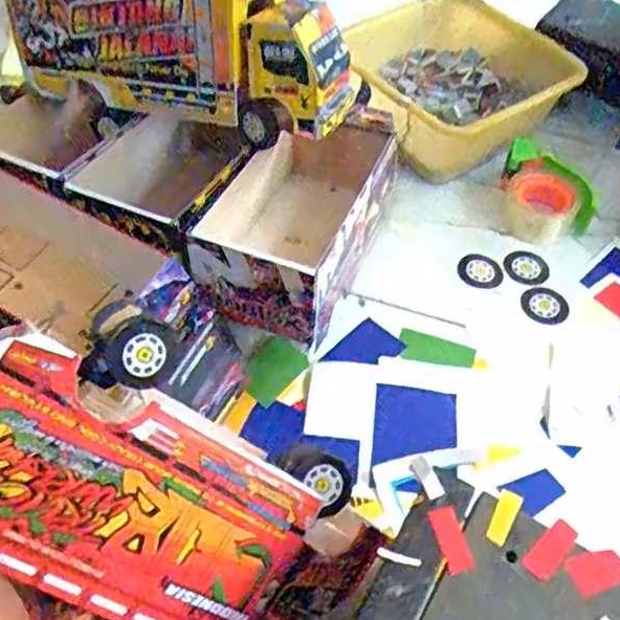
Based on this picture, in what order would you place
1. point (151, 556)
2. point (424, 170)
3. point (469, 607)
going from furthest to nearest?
point (424, 170) → point (151, 556) → point (469, 607)

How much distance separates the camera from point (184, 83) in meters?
0.635

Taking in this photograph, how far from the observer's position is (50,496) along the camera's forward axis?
407 millimetres

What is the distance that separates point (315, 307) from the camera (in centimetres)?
59.3

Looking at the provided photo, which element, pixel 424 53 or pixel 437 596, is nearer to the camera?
pixel 437 596

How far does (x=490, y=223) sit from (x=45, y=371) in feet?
1.994

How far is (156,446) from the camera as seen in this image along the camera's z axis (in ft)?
1.418

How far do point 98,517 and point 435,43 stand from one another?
80.9 centimetres

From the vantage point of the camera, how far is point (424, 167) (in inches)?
33.50

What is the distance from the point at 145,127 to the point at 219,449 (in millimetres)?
366

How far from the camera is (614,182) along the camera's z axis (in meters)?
0.868

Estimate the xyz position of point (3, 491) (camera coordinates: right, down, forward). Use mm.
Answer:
(-187, 111, 395)

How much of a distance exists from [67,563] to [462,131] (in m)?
0.647

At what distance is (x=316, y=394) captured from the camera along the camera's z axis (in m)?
0.697

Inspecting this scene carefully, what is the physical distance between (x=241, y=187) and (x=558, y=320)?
1.323ft

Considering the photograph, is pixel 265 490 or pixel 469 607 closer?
pixel 469 607

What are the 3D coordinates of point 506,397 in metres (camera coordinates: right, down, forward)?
(0.213, 0.095, 0.703)

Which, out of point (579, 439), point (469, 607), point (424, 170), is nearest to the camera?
point (469, 607)

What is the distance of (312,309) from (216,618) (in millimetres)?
266

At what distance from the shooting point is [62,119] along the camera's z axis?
73.1 cm

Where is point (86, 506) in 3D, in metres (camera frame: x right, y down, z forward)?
(-0.143, 0.126, 0.415)

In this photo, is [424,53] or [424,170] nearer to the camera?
[424,170]

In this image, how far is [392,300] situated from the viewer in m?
0.781
